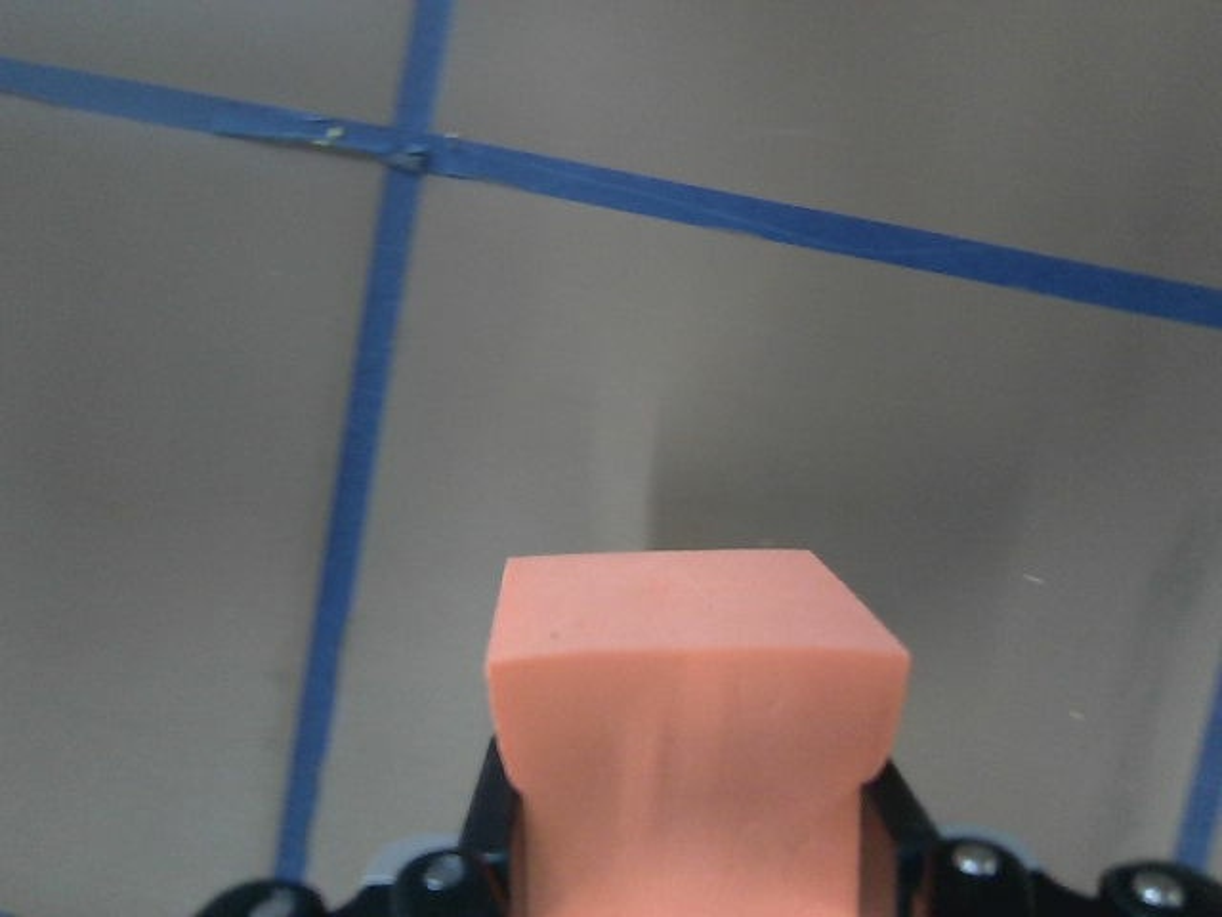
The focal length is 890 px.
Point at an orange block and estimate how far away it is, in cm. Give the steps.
Position in the image: (697, 705)
Opposite edges: (497, 733), (892, 733)
Span in the image = 892 - 497 = 395 px
True span ≈ 5.8 cm
Depth = focal length · true span / span in the image = 890 · 5.8 / 395 = 13.1 cm
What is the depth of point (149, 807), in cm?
25.1
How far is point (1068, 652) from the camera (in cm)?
23.9
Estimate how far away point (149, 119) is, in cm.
23.3
